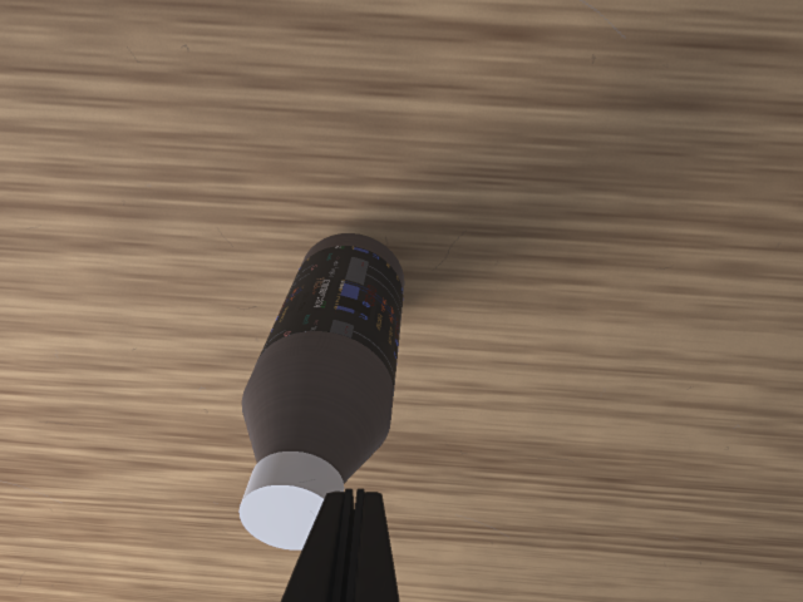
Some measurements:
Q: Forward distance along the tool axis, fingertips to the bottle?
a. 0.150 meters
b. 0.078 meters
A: b
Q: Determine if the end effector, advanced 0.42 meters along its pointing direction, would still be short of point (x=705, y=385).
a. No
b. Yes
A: a
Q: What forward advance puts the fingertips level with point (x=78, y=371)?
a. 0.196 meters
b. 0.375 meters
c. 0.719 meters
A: a
